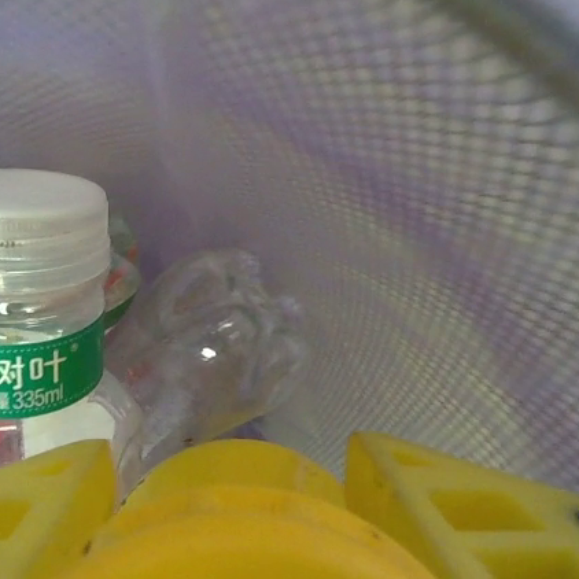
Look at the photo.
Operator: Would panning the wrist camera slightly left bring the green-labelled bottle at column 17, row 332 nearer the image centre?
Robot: yes
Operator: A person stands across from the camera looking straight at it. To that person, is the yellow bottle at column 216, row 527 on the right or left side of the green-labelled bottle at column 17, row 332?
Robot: left
